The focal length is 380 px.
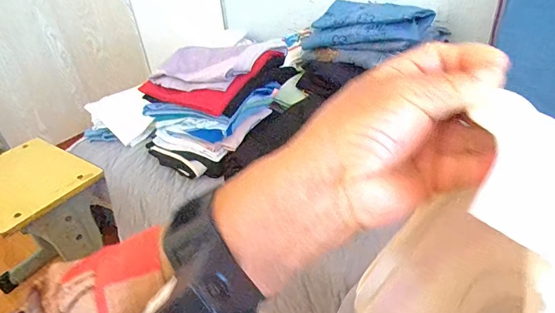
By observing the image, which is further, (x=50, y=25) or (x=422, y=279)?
(x=50, y=25)

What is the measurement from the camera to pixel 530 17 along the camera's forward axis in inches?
29.79

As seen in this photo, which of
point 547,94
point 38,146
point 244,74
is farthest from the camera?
point 38,146

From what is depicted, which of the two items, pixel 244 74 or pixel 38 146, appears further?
pixel 38 146

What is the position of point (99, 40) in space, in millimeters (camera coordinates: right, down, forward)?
(-823, -534, 1740)

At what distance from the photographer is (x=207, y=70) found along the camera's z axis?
28.43 inches

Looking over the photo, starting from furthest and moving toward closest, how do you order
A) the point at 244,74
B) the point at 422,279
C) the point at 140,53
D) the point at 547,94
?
the point at 140,53, the point at 547,94, the point at 244,74, the point at 422,279

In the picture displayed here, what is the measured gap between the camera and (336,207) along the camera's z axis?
6.88 inches

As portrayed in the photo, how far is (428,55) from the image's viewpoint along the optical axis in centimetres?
20.8

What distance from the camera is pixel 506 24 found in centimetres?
77.8

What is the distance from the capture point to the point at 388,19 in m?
0.82

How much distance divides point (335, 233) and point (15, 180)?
1261mm

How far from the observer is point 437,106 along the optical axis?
17.4 cm

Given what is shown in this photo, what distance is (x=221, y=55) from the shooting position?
2.542ft

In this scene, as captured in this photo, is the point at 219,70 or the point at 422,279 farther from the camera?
the point at 219,70

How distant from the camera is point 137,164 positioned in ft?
2.87

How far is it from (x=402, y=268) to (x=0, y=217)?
1.41 metres

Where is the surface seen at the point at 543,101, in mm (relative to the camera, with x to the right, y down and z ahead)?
(566, -117, 800)

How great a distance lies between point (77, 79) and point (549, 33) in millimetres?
1727

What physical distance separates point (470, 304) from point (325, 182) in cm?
18.5

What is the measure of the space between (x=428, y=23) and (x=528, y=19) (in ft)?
0.63

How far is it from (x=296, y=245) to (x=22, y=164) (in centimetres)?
117.8

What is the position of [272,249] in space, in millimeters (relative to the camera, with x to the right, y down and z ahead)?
(-2, 45, 184)
